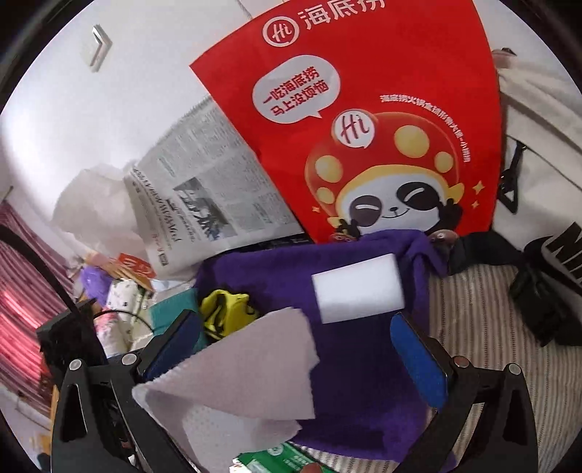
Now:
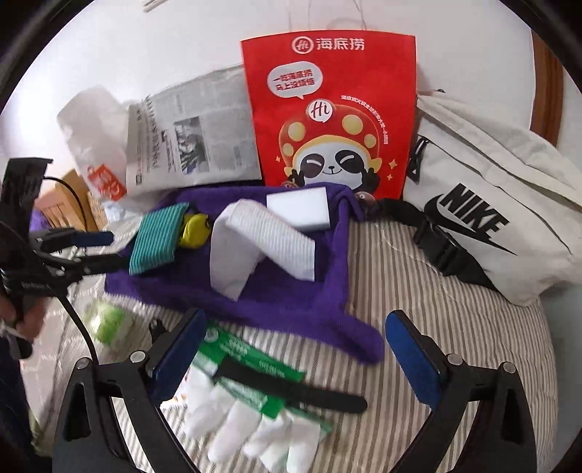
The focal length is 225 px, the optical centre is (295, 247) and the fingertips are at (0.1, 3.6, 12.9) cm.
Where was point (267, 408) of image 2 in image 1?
out of view
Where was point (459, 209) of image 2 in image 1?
[571, 258]
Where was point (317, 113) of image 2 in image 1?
[350, 135]
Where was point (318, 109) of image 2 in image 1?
[351, 128]
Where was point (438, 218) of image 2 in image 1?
[543, 266]
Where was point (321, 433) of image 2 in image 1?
out of view
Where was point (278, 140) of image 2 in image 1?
[306, 185]
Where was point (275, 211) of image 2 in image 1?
[327, 298]
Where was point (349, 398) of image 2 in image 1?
out of view
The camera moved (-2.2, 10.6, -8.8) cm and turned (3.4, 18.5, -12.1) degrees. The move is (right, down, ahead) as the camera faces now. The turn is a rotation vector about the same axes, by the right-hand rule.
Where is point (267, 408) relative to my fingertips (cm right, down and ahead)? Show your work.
In image 1: out of view, so can't triangulate
Depth ≈ 14.7 cm
Right of the camera ≈ -2.3 cm
Down from the camera ≈ 13.1 cm
From the fingertips = (right, down, depth) - fingertips = (-2.3, 13.1, 14.7) - (0.1, 3.6, 12.9) = (-2.4, 9.5, 1.8) cm
Between the fingers? no
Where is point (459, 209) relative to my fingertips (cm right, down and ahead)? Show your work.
In image 1: (571, 258)
Lens distortion: too large to triangulate
Depth ≈ 22.2 cm
Right of the camera ≈ 20.3 cm
Down from the camera ≈ -4.8 cm
From the fingertips = (right, down, depth) - fingertips = (20.3, -4.8, 22.2) - (0.1, 3.6, 12.9) = (20.2, -8.4, 9.3) cm
Between the fingers? no
